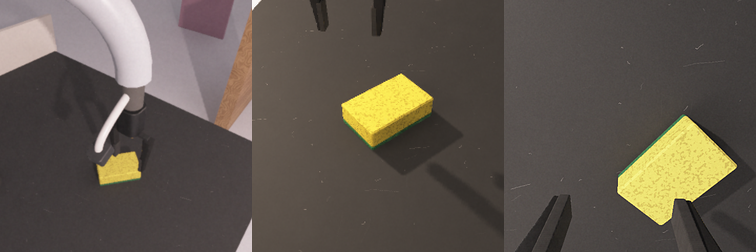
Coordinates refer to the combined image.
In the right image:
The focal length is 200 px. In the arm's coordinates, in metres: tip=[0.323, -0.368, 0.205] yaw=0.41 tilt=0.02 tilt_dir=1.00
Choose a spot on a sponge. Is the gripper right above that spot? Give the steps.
Sponge: at (674, 170)
Spot straight below the gripper: (622, 136)
Gap right in the picture: about 0.053 m
Gap up in the picture: about -0.022 m
Picture right, in the arm's axes = (cos(yaw), sin(yaw)) = (cos(0.41), sin(0.41)) = (0.917, 0.399)
Picture up, in the arm's axes = (-sin(yaw), cos(yaw)) = (-0.399, 0.917)
Move = gap right * picture right + gap up * picture up = 0.053 * (0.917, 0.399) + (-0.022) * (-0.399, 0.917) = (0.057, 0.001) m
Goal = tip + move = (0.323, -0.368) + (0.057, 0.001) = (0.380, -0.367) m
Distance to move = sqrt(0.057^2 + 0.001^2) = 0.057 m
Lined up (within 0.02 m)? 0.057 >= 0.02, so no
